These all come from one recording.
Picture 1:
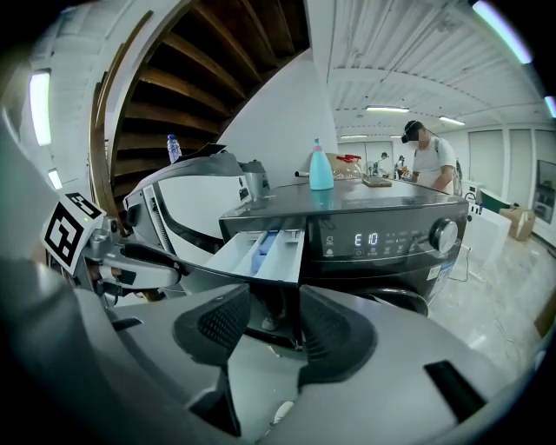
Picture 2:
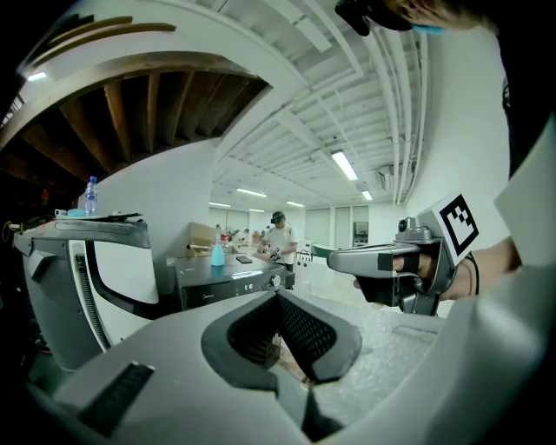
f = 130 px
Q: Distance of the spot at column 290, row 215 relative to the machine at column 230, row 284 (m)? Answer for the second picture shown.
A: 5.380 m.
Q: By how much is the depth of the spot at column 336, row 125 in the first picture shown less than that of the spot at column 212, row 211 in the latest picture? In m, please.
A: 1.934 m.
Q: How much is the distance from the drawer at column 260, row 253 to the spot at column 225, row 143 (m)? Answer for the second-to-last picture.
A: 1.847 m.
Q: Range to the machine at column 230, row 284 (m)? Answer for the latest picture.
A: 0.552 m.
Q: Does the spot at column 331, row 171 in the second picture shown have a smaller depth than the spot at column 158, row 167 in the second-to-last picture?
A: No.
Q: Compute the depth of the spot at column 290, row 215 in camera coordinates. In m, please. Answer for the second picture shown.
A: 5.833 m.
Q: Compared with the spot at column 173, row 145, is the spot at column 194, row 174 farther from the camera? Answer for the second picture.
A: Yes.
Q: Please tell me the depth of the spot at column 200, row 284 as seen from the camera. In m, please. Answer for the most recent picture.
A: 0.466 m.
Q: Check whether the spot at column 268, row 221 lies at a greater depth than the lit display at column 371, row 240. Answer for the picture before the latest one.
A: Yes.
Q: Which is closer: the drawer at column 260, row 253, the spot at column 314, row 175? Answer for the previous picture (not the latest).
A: The drawer at column 260, row 253.
